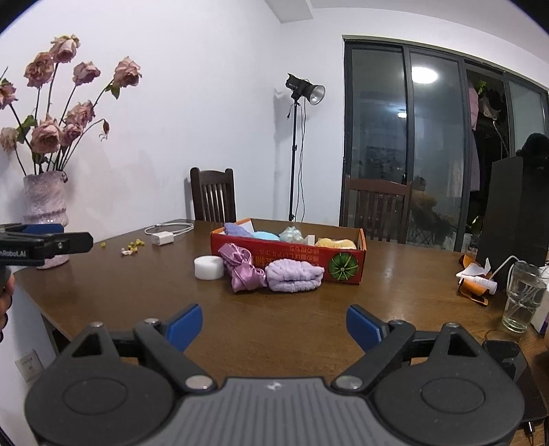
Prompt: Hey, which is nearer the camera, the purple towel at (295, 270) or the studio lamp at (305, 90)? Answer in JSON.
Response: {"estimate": "purple towel"}

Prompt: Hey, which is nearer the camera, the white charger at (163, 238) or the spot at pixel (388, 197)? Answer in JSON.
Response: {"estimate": "white charger at (163, 238)"}

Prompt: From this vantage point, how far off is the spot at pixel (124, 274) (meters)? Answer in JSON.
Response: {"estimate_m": 0.474}

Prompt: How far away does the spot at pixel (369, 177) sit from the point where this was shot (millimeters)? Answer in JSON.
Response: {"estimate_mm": 2102}

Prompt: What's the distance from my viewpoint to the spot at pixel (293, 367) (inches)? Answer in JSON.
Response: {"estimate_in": 10.2}

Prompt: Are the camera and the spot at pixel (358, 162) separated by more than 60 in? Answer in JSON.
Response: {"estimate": true}

